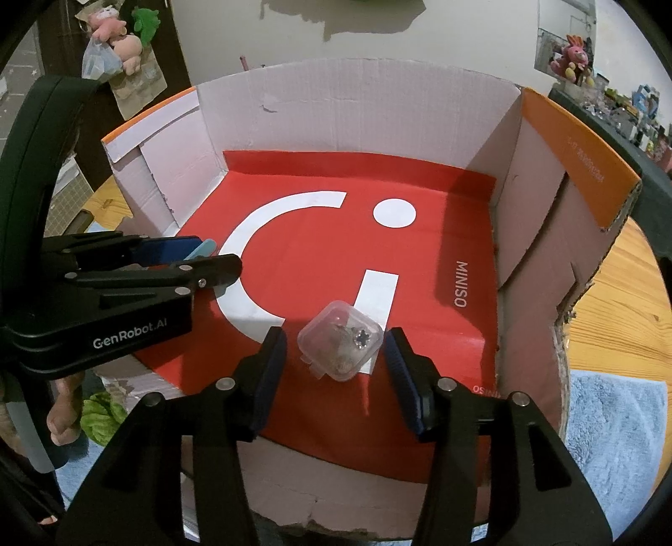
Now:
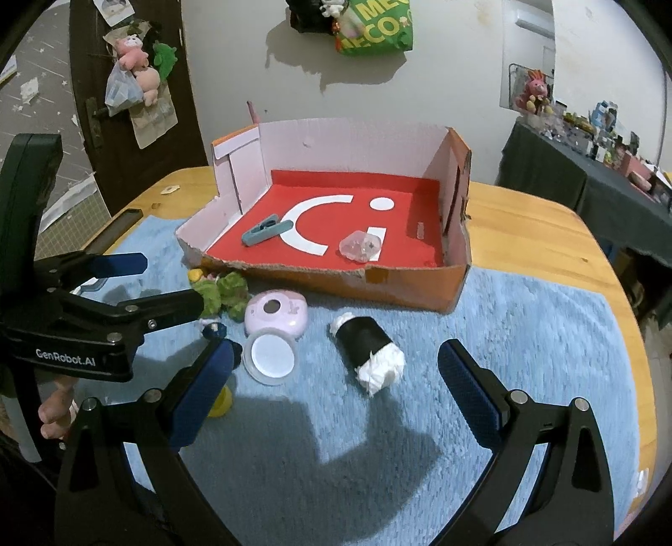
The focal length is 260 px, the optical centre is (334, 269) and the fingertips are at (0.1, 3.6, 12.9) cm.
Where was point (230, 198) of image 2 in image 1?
[152, 211]
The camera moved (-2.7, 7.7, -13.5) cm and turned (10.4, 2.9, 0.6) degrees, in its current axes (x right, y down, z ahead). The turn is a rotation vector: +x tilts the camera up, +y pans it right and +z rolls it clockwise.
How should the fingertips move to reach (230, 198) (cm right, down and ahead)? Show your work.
Same point in image 1: (152, 211)
Lens distortion: too large to triangulate
Depth ≈ 31.0 cm
Right of the camera ≈ -13.5 cm
Down from the camera ≈ -9.3 cm
From the fingertips = (right, down, depth) − fingertips = (-13.5, -9.3, 31.0) − (0.1, 3.6, 12.9) = (-13.6, -12.9, 18.1) cm
If I closed now, would that point be between the fingertips? no
